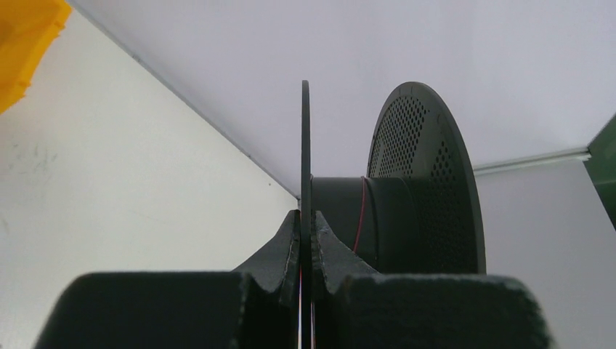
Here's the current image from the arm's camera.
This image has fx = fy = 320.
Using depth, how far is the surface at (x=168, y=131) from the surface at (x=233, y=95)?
15.7 cm.
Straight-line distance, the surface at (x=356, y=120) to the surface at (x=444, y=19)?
30.4 cm.
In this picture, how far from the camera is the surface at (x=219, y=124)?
75.0 cm.
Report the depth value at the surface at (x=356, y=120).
77.6 cm.
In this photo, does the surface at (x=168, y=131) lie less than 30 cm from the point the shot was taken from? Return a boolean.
False
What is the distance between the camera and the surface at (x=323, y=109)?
72.8 cm.
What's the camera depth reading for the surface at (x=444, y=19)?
52.3 cm.
